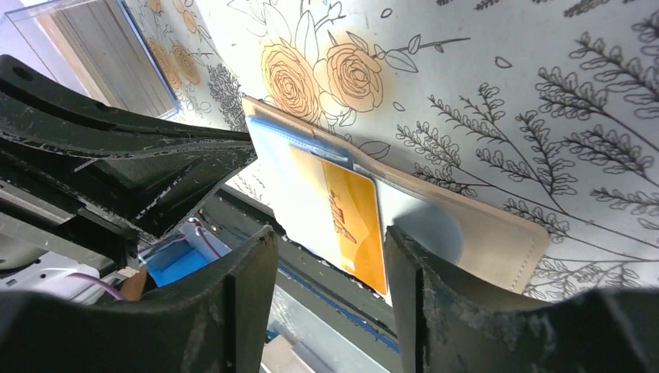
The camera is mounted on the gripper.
which way from the gripper is the tan cover at (507, 241) in the image, left or right? -> right
Is the orange-gold card at (337, 194) found to the left or right of the tan cover at (507, 241) in this wrist-cam image? -> left
Hey, if I nudge the gripper 0.86 cm forward, are the fingertips going to end up past the orange-gold card at (337, 194)? -> no
